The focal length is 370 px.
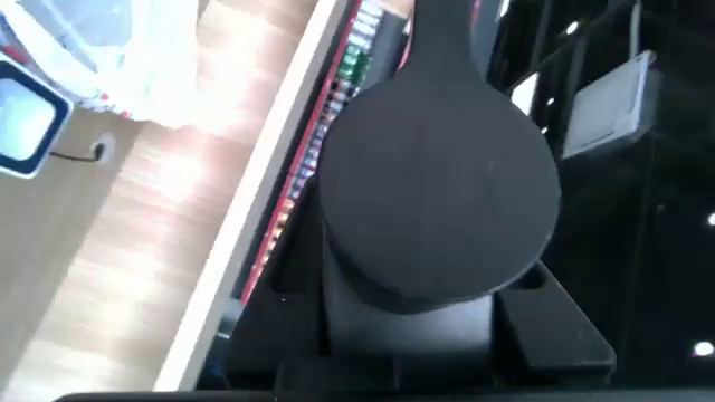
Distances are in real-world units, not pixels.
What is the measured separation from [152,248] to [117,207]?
9.5cm

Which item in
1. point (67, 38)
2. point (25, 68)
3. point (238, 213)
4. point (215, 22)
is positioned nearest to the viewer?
point (25, 68)

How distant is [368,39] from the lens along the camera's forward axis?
0.91m

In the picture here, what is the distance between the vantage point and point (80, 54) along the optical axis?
44.5 centimetres

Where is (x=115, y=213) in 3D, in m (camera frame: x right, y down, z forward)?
(-0.420, 0.026, 0.635)

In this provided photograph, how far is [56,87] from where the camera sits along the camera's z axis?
35.6 cm

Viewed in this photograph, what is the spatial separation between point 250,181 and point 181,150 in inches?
8.21

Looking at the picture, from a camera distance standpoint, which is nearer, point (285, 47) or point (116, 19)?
point (116, 19)

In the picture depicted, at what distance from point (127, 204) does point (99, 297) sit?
6.35 inches

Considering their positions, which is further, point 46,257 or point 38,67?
point 46,257

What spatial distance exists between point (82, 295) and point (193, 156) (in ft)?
0.97

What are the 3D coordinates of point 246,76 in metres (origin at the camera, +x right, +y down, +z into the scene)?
(-0.217, -0.245, 0.726)

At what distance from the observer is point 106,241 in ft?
2.05

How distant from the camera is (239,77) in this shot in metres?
0.72

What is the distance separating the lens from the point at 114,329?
60.3cm

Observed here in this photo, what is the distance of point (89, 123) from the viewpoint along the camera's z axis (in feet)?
1.70

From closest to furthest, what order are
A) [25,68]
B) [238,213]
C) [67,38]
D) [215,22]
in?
[25,68]
[67,38]
[238,213]
[215,22]

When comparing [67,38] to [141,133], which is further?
[141,133]

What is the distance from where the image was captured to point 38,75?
33.6cm

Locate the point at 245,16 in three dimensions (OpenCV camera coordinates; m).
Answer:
(-0.227, -0.377, 0.748)

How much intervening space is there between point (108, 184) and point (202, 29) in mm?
345

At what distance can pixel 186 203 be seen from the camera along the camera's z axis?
661mm

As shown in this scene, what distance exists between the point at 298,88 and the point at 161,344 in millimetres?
485
